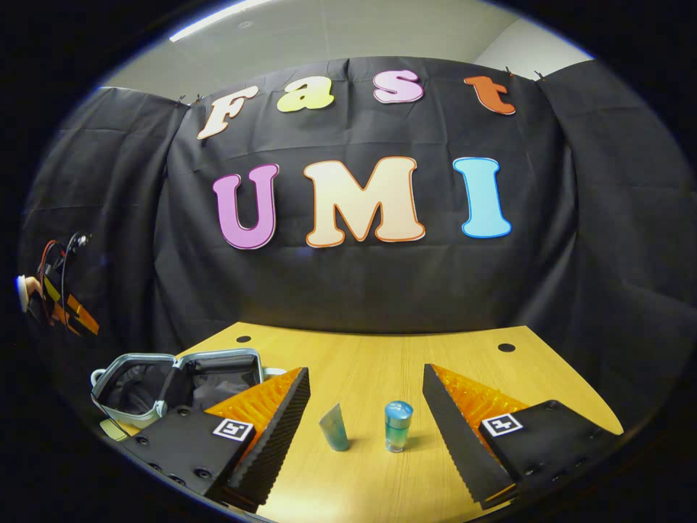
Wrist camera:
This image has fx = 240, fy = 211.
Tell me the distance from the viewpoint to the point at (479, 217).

about 62.5cm

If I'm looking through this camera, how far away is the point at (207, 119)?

about 81.2cm

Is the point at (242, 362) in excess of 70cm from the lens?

no

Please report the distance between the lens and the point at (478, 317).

about 66.5cm

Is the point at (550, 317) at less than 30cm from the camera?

no

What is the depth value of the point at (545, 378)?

about 34.4cm

